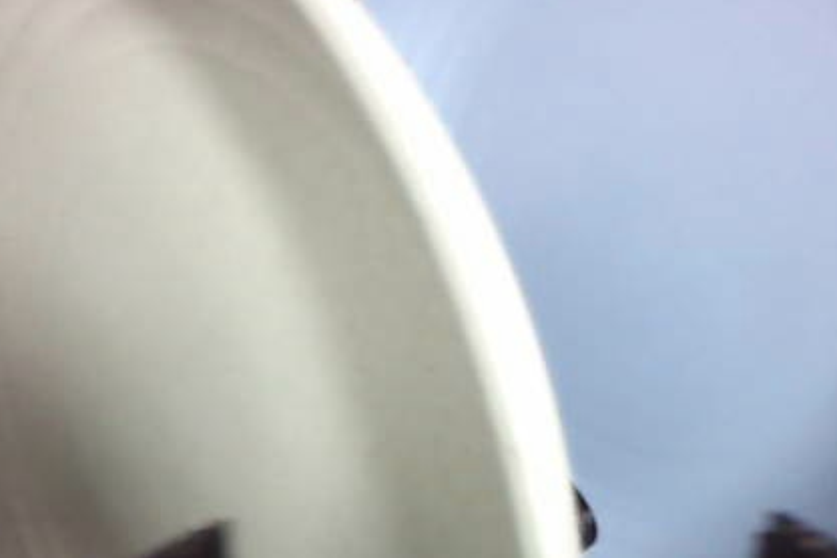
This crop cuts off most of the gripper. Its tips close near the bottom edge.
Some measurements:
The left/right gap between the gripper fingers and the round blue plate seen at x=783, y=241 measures 6.7 centimeters to the right.
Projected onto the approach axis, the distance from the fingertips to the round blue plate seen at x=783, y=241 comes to 9.5 centimeters.
